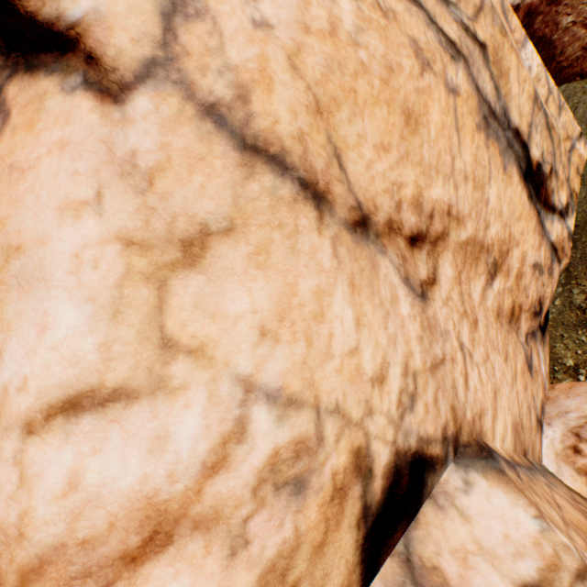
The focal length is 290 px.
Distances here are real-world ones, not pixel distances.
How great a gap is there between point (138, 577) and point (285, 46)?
4.01 m

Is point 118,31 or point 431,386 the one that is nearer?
point 118,31

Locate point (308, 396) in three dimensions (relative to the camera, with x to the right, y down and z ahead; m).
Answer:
(0.11, 0.75, 2.13)

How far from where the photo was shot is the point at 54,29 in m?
2.11

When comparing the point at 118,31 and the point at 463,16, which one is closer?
the point at 118,31

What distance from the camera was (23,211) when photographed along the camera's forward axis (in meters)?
1.87

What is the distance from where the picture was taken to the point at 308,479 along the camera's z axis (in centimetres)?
204

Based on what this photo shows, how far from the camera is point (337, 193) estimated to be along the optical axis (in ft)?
9.02

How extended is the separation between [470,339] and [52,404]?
15.3 feet

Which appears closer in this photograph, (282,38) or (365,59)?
(282,38)

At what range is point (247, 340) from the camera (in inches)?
80.4

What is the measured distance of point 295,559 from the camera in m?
1.92

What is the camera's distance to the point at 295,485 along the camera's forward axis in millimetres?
1999

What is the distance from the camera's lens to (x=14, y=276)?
70.7 inches

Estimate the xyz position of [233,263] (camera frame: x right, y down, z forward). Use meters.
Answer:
(-0.43, -0.21, 2.10)

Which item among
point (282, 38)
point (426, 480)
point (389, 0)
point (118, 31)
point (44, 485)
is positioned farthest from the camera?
point (389, 0)

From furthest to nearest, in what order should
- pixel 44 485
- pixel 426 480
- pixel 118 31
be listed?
1. pixel 426 480
2. pixel 118 31
3. pixel 44 485

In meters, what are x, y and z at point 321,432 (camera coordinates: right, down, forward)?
(0.20, 1.02, 2.15)

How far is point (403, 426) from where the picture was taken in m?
2.76

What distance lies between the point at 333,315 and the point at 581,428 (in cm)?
756

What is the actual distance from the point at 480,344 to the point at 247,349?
396 centimetres

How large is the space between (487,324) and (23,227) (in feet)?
19.1

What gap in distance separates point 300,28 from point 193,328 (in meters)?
2.97
